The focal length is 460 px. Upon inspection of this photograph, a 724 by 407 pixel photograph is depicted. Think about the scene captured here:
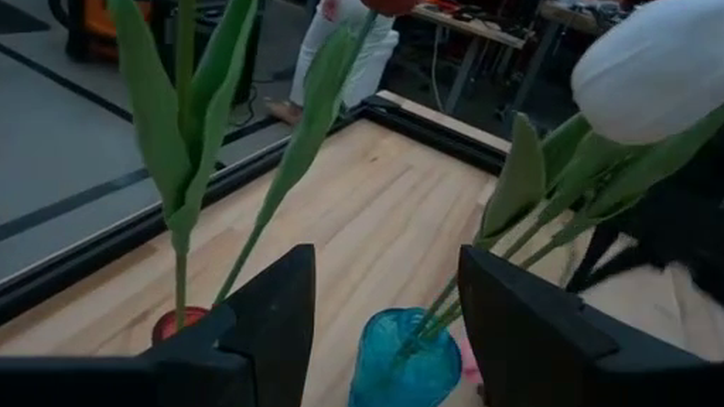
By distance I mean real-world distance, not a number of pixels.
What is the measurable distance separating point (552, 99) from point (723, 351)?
306.3 centimetres

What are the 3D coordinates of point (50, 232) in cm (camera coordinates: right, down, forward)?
(-103.4, 9.6, 148.4)

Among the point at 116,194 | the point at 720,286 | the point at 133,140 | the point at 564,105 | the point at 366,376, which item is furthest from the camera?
the point at 564,105

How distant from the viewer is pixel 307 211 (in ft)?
1.774

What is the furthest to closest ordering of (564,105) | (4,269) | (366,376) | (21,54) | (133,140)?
(564,105) > (21,54) > (133,140) > (4,269) > (366,376)

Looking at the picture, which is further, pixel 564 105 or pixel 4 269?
pixel 564 105

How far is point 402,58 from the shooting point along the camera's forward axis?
353.8 cm

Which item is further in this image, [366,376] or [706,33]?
[366,376]

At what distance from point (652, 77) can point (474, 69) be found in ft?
10.830

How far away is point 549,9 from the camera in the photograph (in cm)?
229.4

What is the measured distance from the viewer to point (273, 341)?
68 mm

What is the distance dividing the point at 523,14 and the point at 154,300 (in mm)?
2759

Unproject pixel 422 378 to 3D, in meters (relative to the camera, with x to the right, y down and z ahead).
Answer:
(0.038, 0.112, 0.297)

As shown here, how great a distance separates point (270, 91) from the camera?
2854mm

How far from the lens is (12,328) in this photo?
1.079 feet

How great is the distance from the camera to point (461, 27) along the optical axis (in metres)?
2.539

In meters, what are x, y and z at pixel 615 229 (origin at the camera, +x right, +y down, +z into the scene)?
(0.211, 0.021, 0.384)

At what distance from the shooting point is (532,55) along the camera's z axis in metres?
2.674

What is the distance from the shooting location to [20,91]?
6.979 ft

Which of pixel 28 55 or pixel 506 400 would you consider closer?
pixel 506 400

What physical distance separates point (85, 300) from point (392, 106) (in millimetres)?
616

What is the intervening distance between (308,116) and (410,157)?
0.548m

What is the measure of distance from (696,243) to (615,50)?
285mm
